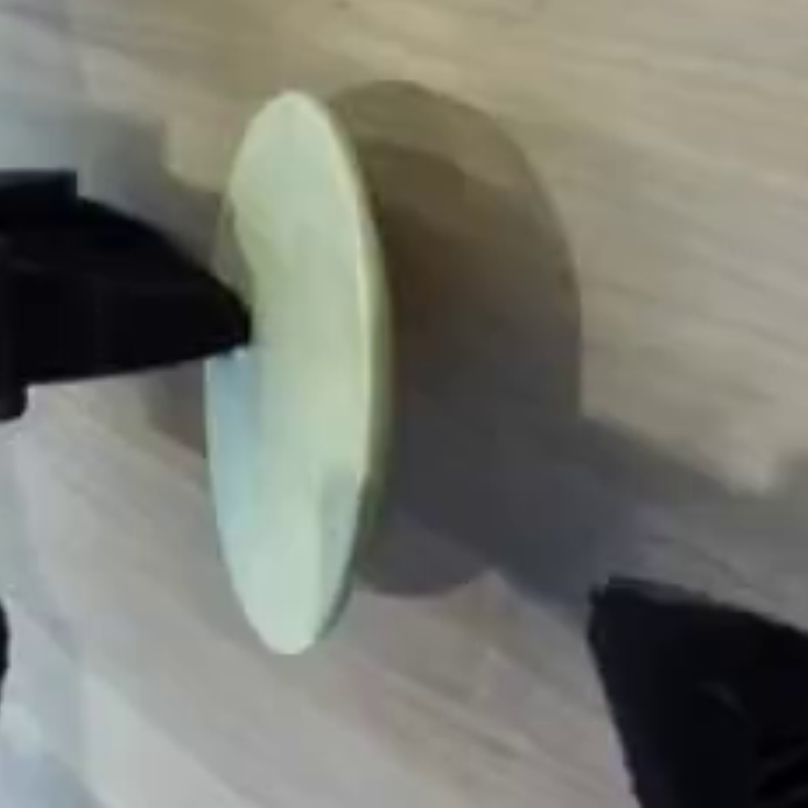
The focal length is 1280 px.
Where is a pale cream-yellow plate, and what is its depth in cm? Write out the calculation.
Pixel: (299, 386)
Edge pixels: (299, 96), (299, 652)
Span in pixels = 652 - 96 = 556 px
Real span ≈ 11.1 cm
Depth = focal length × real span / span in pixels = 1280 × 11.1 / 556 = 25.6 cm
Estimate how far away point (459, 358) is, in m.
0.270
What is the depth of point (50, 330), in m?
0.278
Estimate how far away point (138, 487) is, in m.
0.363
